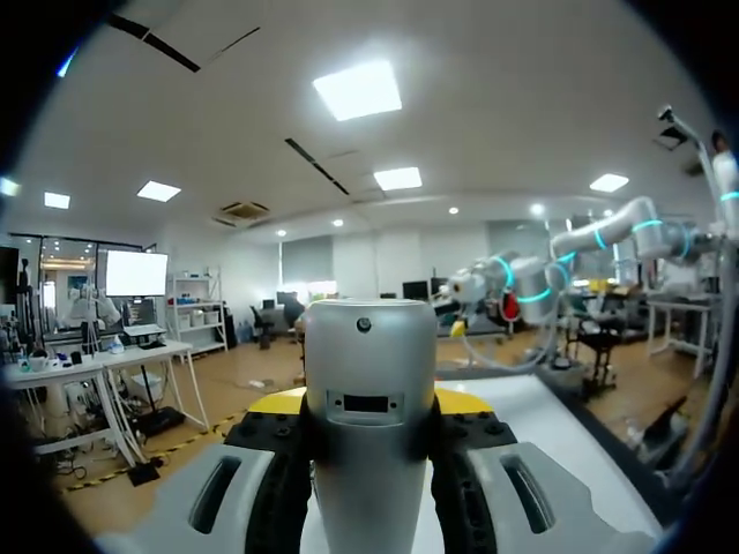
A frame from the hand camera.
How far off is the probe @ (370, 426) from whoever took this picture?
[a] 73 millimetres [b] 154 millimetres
[a]
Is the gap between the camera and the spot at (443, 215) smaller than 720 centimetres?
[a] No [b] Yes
[b]
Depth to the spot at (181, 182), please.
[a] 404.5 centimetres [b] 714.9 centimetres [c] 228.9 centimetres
[c]
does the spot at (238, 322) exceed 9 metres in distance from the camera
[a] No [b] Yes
[a]
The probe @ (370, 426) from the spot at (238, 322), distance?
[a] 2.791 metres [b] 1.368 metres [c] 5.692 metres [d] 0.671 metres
[c]
